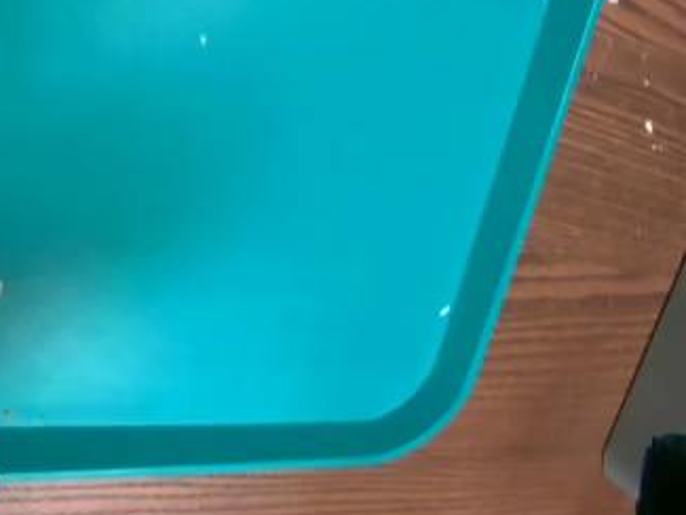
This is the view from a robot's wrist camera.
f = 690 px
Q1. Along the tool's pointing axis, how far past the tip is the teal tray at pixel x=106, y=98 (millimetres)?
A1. 159

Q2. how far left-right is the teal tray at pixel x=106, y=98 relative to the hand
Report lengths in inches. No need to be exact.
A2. left by 3

